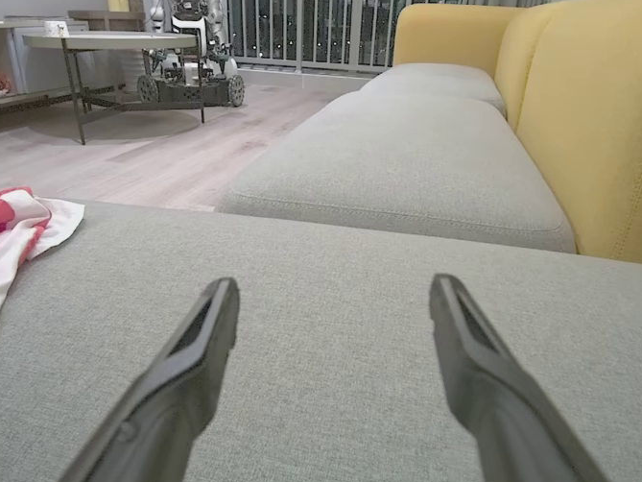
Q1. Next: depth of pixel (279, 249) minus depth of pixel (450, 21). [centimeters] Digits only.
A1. -230

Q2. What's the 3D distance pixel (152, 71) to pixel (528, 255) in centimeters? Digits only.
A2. 328

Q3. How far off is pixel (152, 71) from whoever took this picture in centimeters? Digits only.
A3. 323

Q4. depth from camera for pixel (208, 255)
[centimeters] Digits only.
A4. 45

